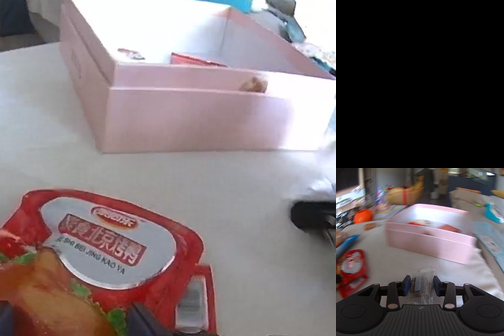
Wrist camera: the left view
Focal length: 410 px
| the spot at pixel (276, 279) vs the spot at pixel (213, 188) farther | the spot at pixel (213, 188) |
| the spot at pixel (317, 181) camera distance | 0.31 m |
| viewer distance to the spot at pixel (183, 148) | 0.30 m |
